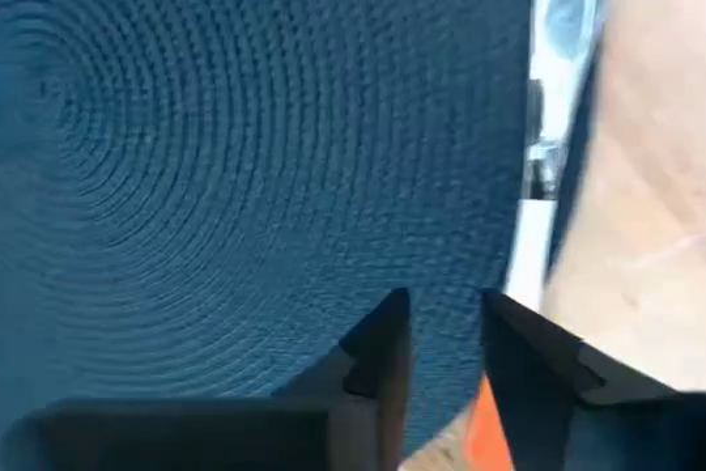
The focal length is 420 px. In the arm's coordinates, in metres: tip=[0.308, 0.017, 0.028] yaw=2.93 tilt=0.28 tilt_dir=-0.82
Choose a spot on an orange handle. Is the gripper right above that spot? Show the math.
Orange handle: at (488, 435)
Spot straight below the gripper: (464, 271)
Error right in the picture ≈ 0.010 m
Error up in the picture ≈ -0.063 m
Picture right, in the arm's axes = (cos(yaw), sin(yaw)) = (cos(2.93), sin(2.93)) = (-0.978, 0.210)
Picture up, in the arm's axes = (-sin(yaw), cos(yaw)) = (-0.210, -0.978)
Move = error right × picture right + error up × picture up = 0.010 × (-0.978, 0.210) + (-0.063) × (-0.210, -0.978) = (0.003, 0.064) m
Goal = tip + move = (0.308, 0.017) + (0.003, 0.064) = (0.311, 0.081) m
Length of the move = √(0.003² + 0.064²) = 0.064 m
Lined up (within 0.02 m)? 0.064 ≥ 0.02, so no
